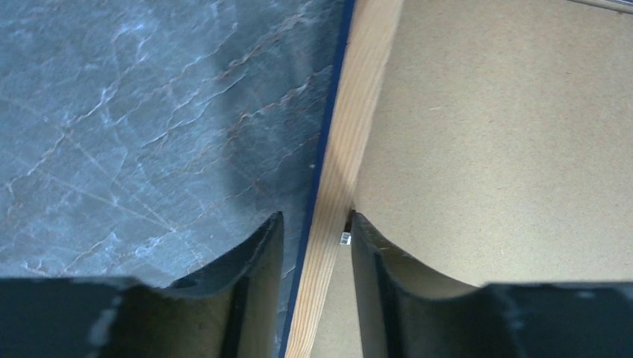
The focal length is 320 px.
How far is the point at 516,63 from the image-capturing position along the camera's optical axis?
0.420ft

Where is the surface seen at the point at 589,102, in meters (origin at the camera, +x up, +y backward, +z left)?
(0.034, -0.138, -0.115)

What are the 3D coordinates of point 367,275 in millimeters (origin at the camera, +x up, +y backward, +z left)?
(-28, -95, -13)

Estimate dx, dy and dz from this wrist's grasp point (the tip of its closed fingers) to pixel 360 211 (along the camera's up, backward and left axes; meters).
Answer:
(0.003, -0.010, -0.021)

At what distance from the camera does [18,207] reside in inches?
5.57

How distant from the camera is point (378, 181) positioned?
0.499ft

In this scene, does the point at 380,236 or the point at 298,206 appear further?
the point at 298,206

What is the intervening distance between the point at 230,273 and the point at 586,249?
0.20 meters

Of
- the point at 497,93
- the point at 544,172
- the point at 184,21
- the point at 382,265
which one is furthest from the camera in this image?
the point at 544,172

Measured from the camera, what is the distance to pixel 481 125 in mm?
141

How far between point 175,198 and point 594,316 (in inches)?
5.89

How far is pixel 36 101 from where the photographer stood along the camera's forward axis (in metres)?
0.12

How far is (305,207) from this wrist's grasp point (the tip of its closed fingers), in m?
0.01

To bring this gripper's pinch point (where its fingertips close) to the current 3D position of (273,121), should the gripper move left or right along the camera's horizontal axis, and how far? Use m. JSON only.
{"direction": "left", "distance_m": 0.018}

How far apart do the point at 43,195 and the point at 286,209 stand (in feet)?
0.35

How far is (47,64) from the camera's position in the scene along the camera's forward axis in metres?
0.11

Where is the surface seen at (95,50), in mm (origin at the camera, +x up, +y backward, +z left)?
(46, -113, 80)

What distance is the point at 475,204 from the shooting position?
0.534 ft

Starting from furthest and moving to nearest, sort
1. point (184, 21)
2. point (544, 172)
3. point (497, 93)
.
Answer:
point (544, 172) > point (497, 93) > point (184, 21)

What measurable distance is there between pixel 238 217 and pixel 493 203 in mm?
127

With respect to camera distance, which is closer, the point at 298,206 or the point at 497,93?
the point at 497,93

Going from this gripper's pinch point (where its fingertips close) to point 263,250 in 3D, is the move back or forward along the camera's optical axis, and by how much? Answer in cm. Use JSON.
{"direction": "back", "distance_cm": 5.2}

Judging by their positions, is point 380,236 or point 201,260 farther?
point 201,260

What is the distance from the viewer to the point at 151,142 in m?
0.13

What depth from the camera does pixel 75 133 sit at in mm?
128

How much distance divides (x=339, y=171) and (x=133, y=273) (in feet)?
0.40

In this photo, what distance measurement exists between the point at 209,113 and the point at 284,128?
0.03m
